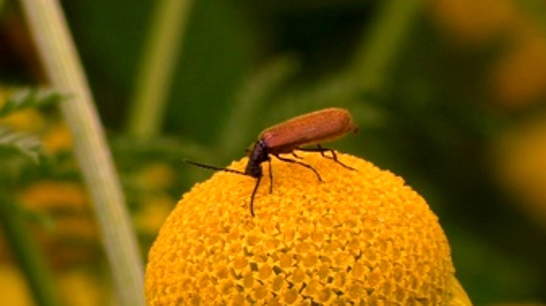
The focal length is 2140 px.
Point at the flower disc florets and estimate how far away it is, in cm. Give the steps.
Pixel: (295, 261)
Edge pixels: (146, 280), (447, 245)
Size in pixels = √((447 - 146)² + (280 - 245)²) = 303 px
Real size ≈ 1.5 cm
Distance from the camera = focal length × real size / size in pixels = 2140 × 1.5 / 303 = 10.6 cm
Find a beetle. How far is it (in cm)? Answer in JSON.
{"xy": [294, 143], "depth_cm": 11.4}
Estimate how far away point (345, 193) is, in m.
0.111
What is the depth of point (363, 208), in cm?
11.0
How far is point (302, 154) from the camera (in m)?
0.117
